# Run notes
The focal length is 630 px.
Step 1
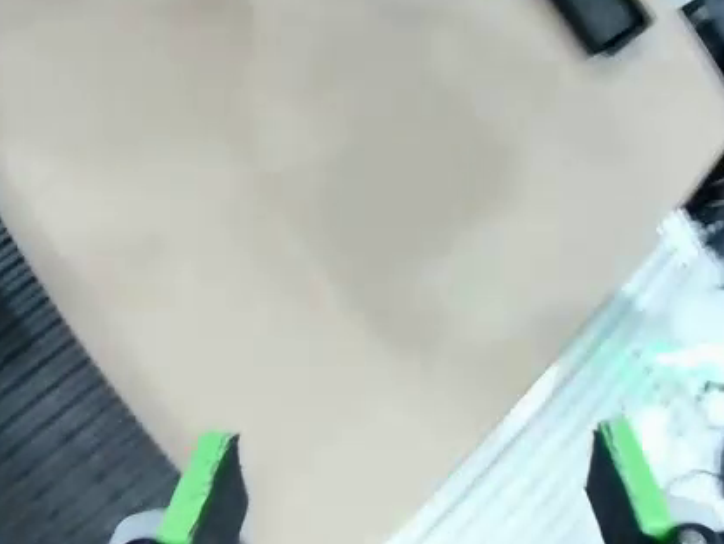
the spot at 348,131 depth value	19.9 inches
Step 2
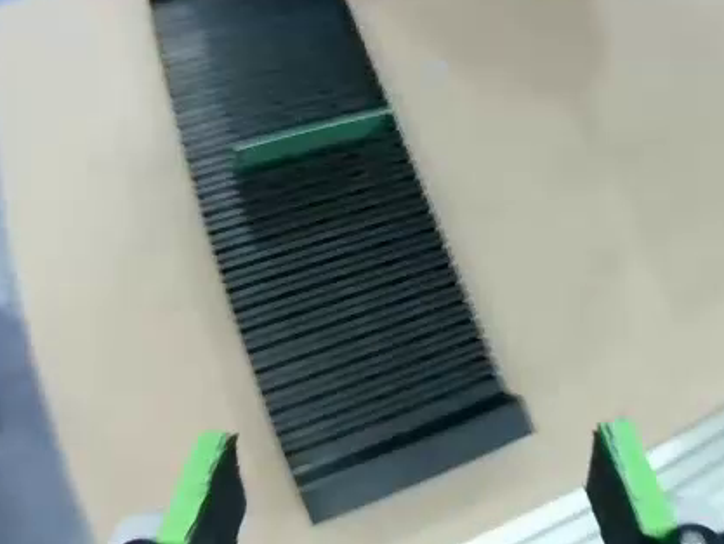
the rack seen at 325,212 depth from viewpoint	18.8 inches
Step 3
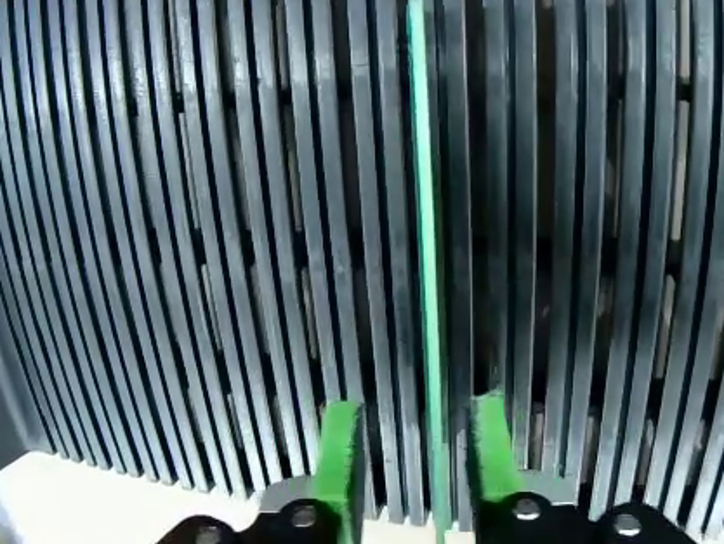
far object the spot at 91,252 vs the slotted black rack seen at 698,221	the spot at 91,252
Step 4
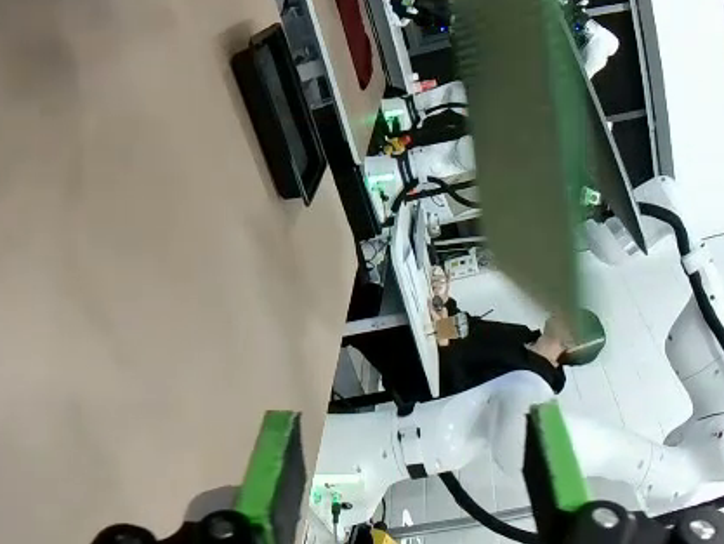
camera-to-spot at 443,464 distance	34.7 inches
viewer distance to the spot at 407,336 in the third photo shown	6.4 inches
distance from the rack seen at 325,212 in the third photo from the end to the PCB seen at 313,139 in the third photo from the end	2.2 inches
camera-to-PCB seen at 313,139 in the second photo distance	18.5 inches
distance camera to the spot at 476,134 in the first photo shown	22.1 inches
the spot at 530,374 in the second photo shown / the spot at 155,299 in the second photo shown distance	11.9 inches
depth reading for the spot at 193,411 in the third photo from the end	17.3 inches
